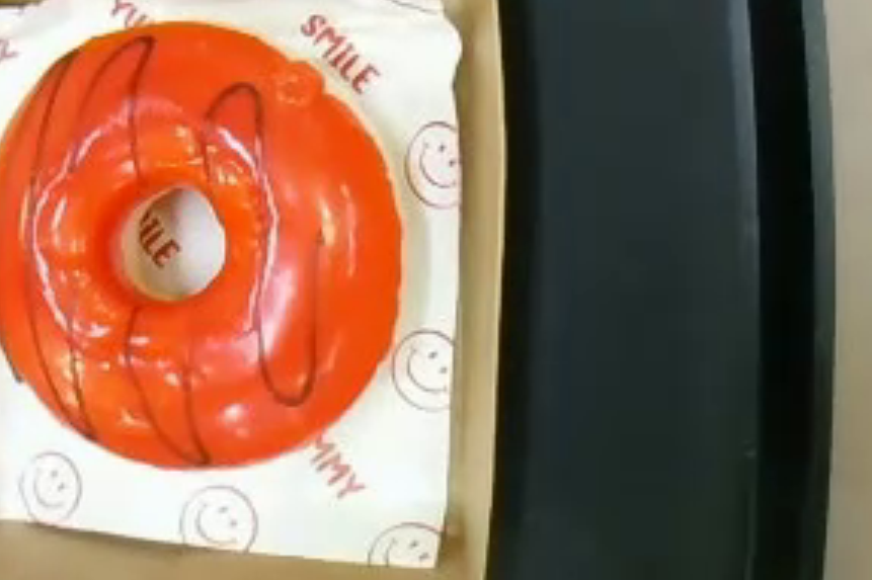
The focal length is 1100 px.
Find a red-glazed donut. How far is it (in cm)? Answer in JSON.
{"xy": [223, 378], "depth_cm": 22.4}
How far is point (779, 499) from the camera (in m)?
0.225
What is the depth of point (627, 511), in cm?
23.8
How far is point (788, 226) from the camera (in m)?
0.212
